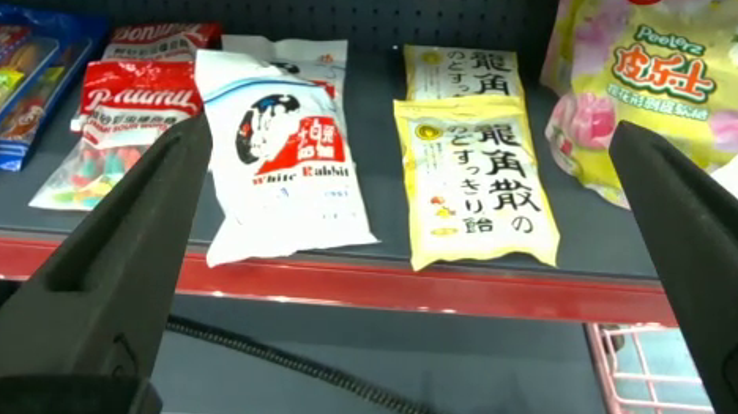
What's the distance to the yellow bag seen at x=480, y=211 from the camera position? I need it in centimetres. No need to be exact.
45 cm.

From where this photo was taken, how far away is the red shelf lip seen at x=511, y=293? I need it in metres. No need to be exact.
0.43 m.

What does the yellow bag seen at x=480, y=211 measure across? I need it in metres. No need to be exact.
0.12 m.

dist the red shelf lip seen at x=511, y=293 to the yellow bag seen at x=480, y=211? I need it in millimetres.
72 mm.

